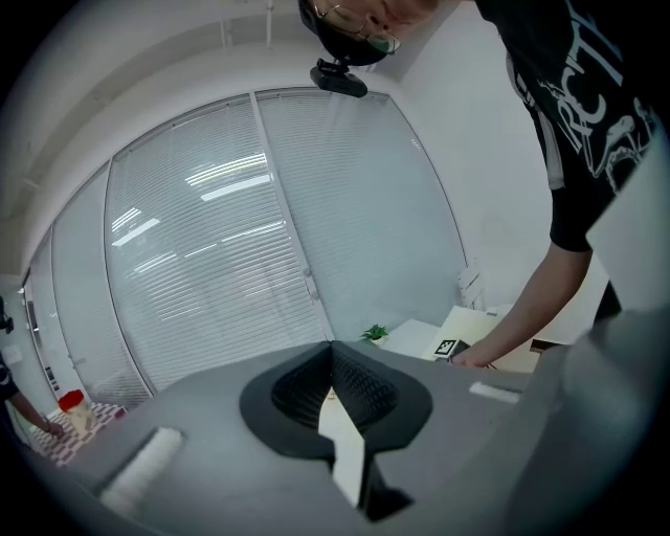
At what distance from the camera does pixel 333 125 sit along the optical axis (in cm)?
76.1

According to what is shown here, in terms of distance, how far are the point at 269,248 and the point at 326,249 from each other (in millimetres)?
250

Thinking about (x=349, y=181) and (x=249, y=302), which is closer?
(x=249, y=302)

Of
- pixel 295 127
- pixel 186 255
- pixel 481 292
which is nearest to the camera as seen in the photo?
pixel 186 255

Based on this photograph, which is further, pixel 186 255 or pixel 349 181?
pixel 349 181

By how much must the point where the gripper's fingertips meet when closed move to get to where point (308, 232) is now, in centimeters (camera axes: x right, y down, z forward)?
(-12.5, -20.9, 59.1)

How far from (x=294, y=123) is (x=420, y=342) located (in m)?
1.295

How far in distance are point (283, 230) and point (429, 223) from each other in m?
0.864

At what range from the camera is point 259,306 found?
24.49 inches

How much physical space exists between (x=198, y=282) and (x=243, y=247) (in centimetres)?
25.1

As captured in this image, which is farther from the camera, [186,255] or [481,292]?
[481,292]

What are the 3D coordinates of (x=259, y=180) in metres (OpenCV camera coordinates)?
(-0.348, -0.403, 0.640)

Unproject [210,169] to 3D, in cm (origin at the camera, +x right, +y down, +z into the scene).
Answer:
(-59.4, -47.5, 57.4)

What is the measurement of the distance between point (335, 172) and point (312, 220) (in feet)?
0.984

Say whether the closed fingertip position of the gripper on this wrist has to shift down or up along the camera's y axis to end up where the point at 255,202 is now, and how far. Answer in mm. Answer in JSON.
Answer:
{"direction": "up", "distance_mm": 342}

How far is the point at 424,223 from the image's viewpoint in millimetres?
879

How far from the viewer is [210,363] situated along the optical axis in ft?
1.779

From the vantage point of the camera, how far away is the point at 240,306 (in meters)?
0.600

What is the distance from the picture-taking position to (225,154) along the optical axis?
0.594 meters

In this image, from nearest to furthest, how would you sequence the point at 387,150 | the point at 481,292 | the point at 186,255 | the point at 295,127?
1. the point at 186,255
2. the point at 295,127
3. the point at 387,150
4. the point at 481,292

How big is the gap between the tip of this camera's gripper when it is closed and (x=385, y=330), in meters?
0.698

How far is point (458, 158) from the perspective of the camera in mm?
824

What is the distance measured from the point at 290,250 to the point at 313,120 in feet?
2.622

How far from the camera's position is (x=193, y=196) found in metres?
0.550

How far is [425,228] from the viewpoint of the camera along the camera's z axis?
879 mm

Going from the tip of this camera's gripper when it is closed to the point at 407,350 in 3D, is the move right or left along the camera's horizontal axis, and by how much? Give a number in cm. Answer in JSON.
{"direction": "right", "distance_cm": 29.7}

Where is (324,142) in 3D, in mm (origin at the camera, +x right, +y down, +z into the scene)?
(-56, -688, 740)
